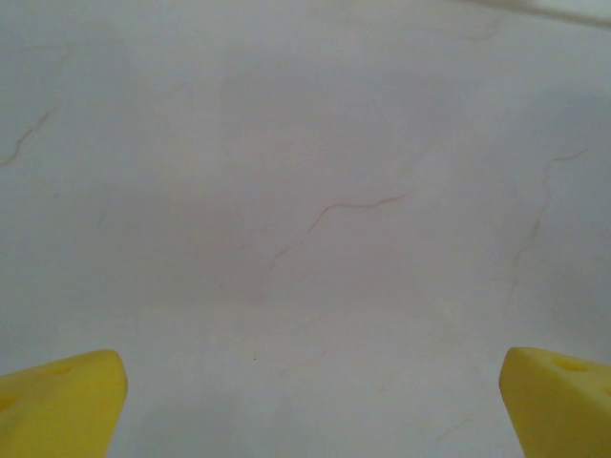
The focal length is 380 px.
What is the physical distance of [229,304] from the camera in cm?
23.4

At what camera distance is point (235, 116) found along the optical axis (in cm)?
29.9

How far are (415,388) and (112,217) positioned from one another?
0.735 feet

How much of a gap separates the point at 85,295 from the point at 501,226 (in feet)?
1.02

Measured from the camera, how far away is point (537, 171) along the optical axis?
354mm

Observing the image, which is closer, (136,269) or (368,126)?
(136,269)

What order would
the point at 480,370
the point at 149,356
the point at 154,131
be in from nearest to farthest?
1. the point at 149,356
2. the point at 480,370
3. the point at 154,131

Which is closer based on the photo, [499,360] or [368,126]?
[499,360]

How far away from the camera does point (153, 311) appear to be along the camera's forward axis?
0.730ft

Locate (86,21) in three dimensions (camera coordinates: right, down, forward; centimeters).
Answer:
(-18.1, -17.1, 30.7)

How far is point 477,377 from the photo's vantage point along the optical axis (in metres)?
0.25

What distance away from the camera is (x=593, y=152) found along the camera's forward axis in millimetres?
386

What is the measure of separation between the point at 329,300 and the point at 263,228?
67 mm

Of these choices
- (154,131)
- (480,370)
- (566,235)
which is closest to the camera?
(480,370)

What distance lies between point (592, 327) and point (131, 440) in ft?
1.08

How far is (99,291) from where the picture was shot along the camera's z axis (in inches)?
8.67

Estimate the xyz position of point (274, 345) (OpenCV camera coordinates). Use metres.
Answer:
(-0.019, 0.072, 0.230)

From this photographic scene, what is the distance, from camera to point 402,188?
0.31m

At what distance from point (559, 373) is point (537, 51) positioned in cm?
49.4

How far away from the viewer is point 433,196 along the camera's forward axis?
311 mm

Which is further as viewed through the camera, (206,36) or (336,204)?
(206,36)

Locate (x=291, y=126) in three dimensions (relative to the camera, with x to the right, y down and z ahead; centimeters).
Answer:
(-1.2, -8.4, 30.8)

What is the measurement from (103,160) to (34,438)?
22.7 centimetres
